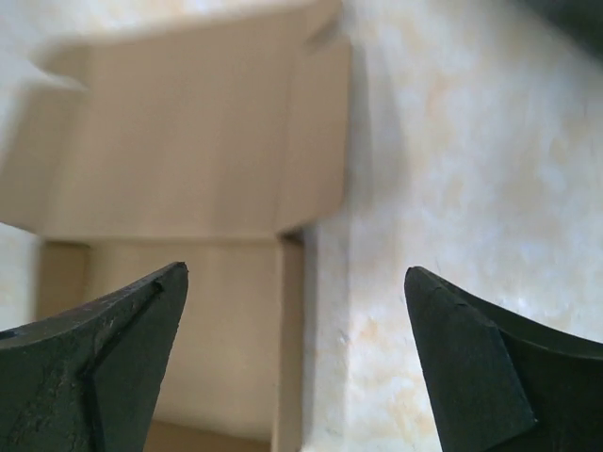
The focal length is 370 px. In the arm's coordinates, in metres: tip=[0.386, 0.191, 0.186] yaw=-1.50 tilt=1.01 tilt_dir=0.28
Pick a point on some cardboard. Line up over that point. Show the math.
Cardboard: pixel (193, 150)
Going straight down, the gripper lands at: (357, 273)
Gap right in the picture ≈ -0.137 m
Gap up in the picture ≈ 0.107 m
Picture right, in the arm's axes = (cos(yaw), sin(yaw)) = (cos(-1.50), sin(-1.50)) = (0.071, -0.997)
Picture up, in the arm's axes = (-sin(yaw), cos(yaw)) = (0.997, 0.071)
Move = gap right × picture right + gap up × picture up = -0.137 × (0.071, -0.997) + 0.107 × (0.997, 0.071) = (0.097, 0.144) m
Goal = tip + move = (0.386, 0.191) + (0.097, 0.144) = (0.483, 0.335) m
Length of the move = √(0.097² + 0.144²) = 0.174 m
Already lined up (within 0.02 m)? 0.174 ≥ 0.02, so no
